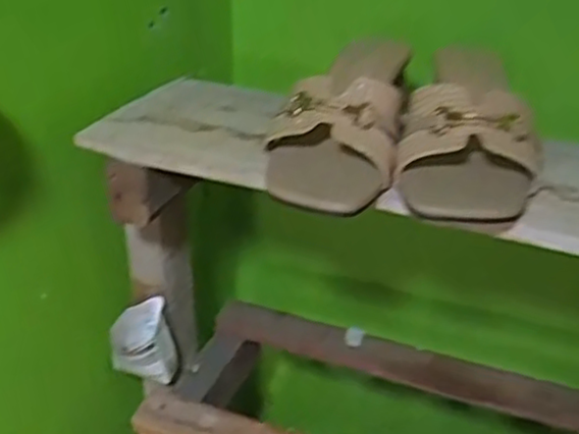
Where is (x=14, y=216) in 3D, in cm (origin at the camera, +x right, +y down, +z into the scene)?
(-20.8, 0.0, 56.5)

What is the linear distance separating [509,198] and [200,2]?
1.282ft

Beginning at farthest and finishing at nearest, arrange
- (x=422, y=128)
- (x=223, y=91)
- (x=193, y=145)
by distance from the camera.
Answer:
(x=223, y=91)
(x=193, y=145)
(x=422, y=128)

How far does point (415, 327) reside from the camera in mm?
930

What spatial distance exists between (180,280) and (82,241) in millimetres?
110

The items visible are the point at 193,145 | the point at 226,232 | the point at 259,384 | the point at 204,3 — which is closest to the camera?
the point at 193,145

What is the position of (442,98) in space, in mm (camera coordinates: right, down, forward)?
(100, -78, 486)

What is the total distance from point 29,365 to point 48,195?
0.518 ft

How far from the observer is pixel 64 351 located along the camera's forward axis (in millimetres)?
682

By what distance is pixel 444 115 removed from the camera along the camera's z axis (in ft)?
1.549

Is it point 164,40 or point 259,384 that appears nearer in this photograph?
point 164,40

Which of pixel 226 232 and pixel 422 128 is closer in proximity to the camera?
pixel 422 128

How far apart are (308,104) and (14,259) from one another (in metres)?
0.266

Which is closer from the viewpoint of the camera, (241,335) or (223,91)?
(223,91)

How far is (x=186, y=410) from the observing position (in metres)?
0.676

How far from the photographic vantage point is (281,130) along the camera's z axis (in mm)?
508

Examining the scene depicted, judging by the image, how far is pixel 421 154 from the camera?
470mm

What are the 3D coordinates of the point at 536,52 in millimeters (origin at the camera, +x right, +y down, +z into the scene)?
(259, -172, 774)

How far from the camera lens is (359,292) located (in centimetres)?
93.5

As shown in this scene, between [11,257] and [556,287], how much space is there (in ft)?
1.753

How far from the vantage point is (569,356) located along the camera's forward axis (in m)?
0.861

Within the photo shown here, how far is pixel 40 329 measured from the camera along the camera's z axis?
643 millimetres

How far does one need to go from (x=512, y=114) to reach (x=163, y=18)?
1.188 ft
